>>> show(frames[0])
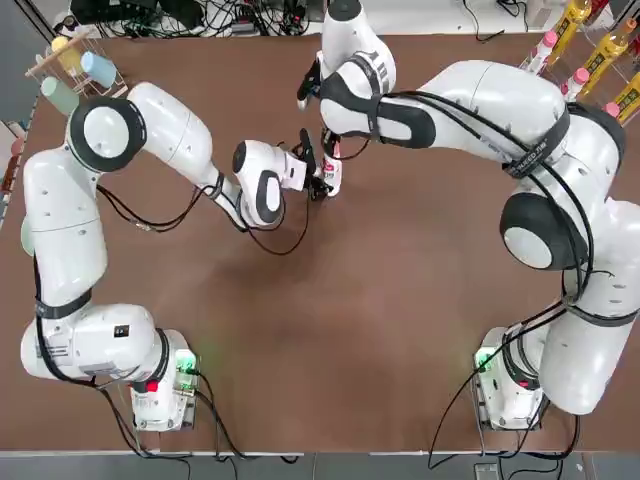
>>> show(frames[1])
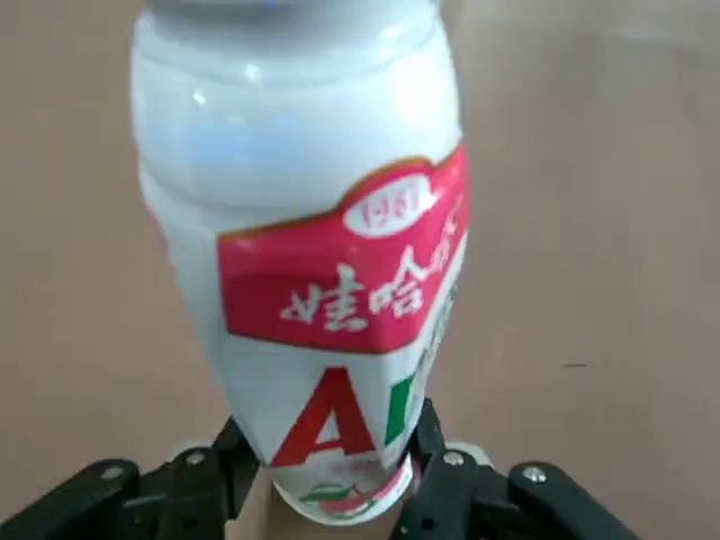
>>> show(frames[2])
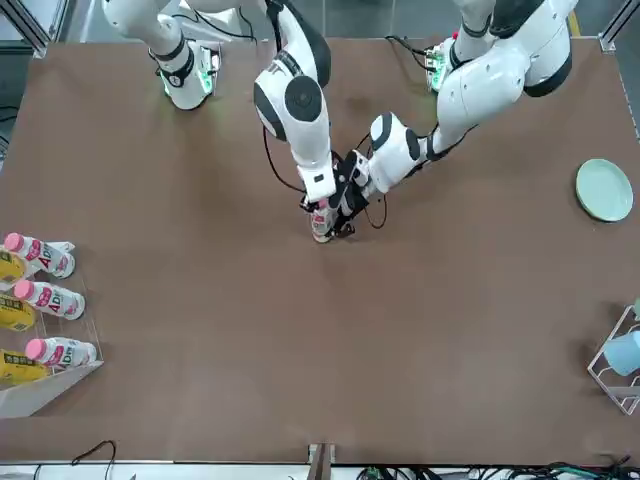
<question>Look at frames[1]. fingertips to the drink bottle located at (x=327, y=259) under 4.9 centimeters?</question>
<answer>No</answer>
